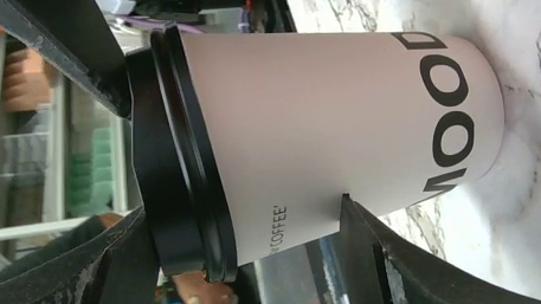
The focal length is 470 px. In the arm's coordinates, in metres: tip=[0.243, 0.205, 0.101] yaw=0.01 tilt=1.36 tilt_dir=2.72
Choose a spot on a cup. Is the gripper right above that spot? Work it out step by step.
Cup: at (272, 125)
Going straight down, the gripper lands at: (406, 191)
Error right in the image ~ 0.003 m
Error up in the image ~ 0.031 m
Image right, in the arm's axes = (cos(yaw), sin(yaw)) = (cos(0.01), sin(0.01)) = (1.000, 0.010)
Image up, in the arm's axes = (-sin(yaw), cos(yaw)) = (-0.010, 1.000)
Move = error right * image right + error up * image up = 0.003 * (1.000, 0.010) + 0.031 * (-0.010, 1.000) = (0.003, 0.031) m
Target = tip + move = (0.243, 0.205) + (0.003, 0.031) = (0.246, 0.236) m
Length of the move = sqrt(0.003**2 + 0.031**2) = 0.031 m
Lined up (within 0.02 m)? 0.031 >= 0.02, so no
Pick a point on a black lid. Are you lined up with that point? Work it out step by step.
Black lid: at (172, 154)
Going straight down, the gripper lands at: (406, 191)
Error right in the image ~ 0.005 m (measured in the arm's xy plane; from this camera angle, the point appears left of the landing spot)
Error up in the image ~ 0.026 m
Image right, in the arm's axes = (cos(yaw), sin(yaw)) = (cos(0.01), sin(0.01)) = (1.000, 0.010)
Image up, in the arm's axes = (-sin(yaw), cos(yaw)) = (-0.010, 1.000)
Move = error right * image right + error up * image up = 0.005 * (1.000, 0.010) + 0.026 * (-0.010, 1.000) = (0.005, 0.026) m
Target = tip + move = (0.243, 0.205) + (0.005, 0.026) = (0.248, 0.231) m
Length of the move = sqrt(0.005**2 + 0.026**2) = 0.026 m
Lined up (within 0.02 m)? 0.026 >= 0.02, so no
